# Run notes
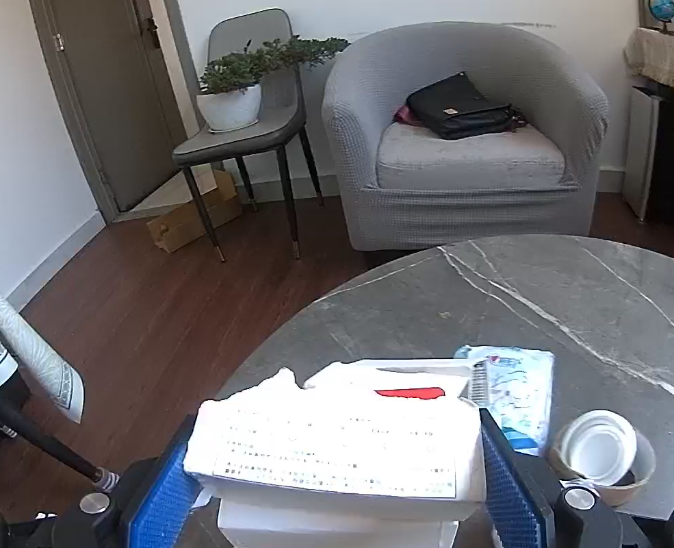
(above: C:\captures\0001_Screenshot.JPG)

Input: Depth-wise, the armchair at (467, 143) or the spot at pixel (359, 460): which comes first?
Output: the spot at pixel (359, 460)
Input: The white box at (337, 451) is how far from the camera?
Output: 9.5 centimetres
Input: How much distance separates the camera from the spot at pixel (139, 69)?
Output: 218.1 centimetres
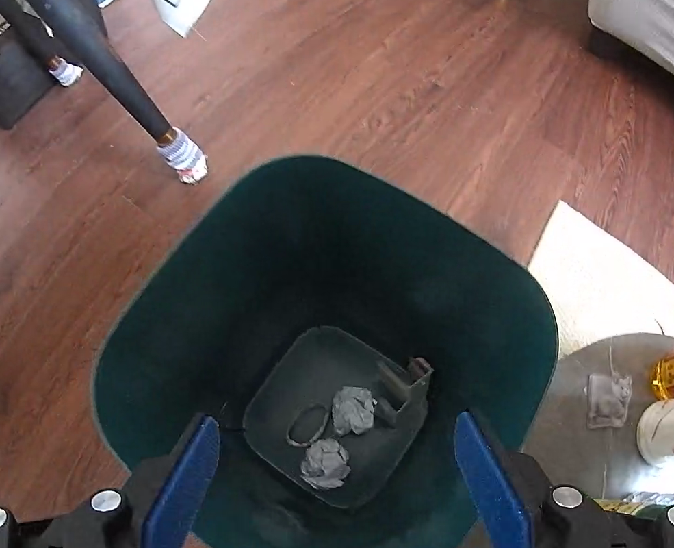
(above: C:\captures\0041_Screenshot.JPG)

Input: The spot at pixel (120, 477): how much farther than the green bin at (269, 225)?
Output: 12.6 centimetres
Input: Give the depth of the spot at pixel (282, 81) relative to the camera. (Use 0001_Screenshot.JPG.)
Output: 139.1 centimetres
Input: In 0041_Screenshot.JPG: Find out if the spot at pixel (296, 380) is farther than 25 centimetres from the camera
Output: yep
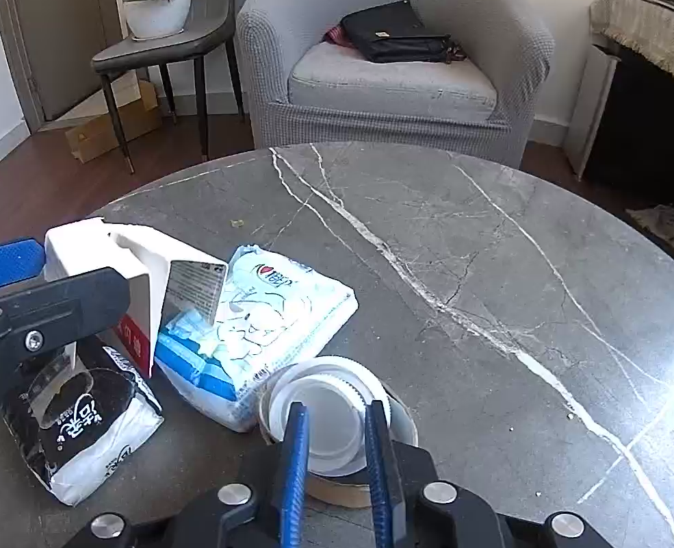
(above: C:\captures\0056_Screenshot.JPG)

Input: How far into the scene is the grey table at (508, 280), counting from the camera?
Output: 20.0 centimetres
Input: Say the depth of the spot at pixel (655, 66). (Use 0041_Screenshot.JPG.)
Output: 77.3 centimetres
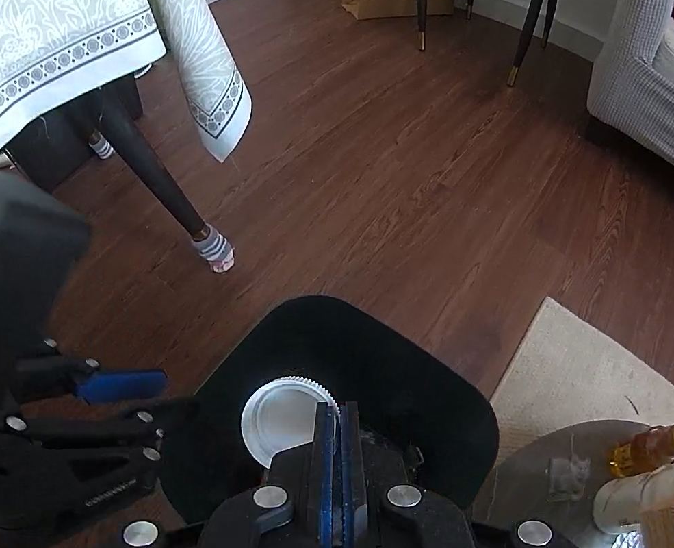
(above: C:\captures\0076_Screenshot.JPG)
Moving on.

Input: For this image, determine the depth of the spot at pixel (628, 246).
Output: 71.2 centimetres
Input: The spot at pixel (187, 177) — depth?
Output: 85.8 centimetres
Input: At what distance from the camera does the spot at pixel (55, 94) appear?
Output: 28.2 centimetres
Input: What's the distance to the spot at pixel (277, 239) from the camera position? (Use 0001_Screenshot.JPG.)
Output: 153.9 centimetres
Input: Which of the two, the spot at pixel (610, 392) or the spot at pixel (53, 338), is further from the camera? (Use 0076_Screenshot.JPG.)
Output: the spot at pixel (53, 338)
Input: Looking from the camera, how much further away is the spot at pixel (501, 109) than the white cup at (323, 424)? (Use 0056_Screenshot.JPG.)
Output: 73.7 centimetres
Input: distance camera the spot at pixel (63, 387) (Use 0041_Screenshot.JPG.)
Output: 47.7 centimetres
